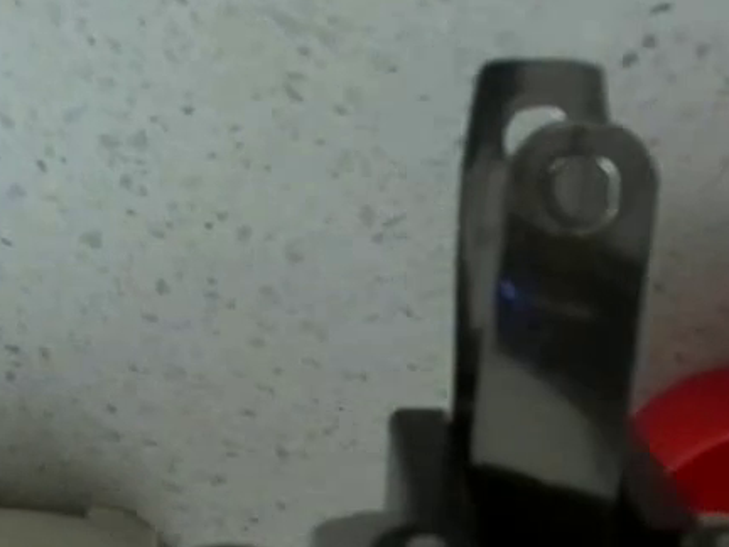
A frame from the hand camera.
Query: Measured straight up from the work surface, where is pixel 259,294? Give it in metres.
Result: 0.000
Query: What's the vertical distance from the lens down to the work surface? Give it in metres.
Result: 0.231
